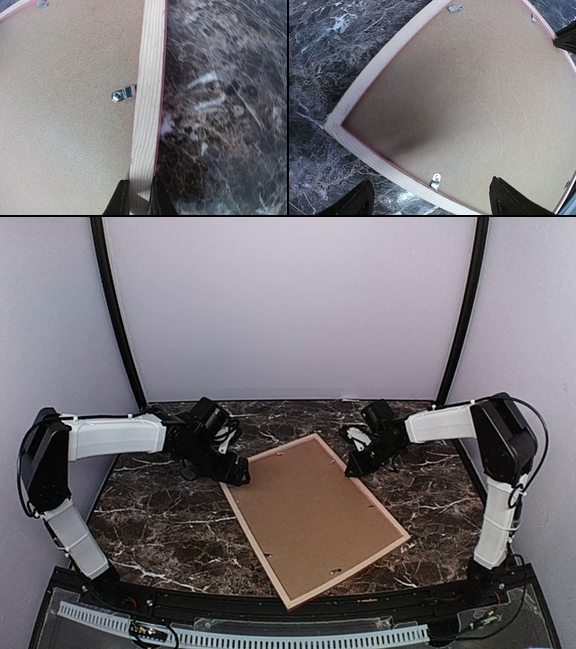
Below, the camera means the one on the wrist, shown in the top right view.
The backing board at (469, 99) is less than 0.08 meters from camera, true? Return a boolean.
false
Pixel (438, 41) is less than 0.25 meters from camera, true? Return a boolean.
true
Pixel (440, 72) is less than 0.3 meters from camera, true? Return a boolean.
true
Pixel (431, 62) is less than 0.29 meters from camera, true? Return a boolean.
true
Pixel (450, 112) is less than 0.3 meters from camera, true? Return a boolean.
true
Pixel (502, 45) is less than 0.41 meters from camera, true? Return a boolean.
true
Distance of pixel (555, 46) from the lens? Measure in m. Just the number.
0.200
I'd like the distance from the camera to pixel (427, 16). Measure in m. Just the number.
0.155
